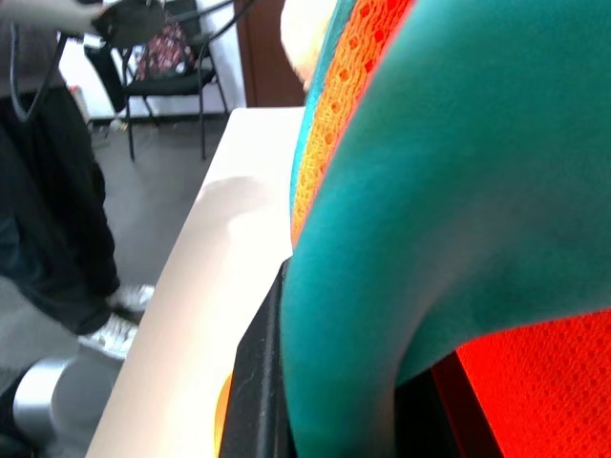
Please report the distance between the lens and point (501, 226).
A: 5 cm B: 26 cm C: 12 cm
A: 5 cm
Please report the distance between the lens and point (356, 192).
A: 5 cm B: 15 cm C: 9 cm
A: 5 cm
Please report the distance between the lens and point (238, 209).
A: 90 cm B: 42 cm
B: 42 cm
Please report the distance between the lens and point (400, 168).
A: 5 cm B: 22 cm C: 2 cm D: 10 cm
A: 5 cm
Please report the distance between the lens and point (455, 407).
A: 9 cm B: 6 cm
B: 6 cm
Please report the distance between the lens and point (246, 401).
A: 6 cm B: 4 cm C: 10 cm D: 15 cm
A: 6 cm
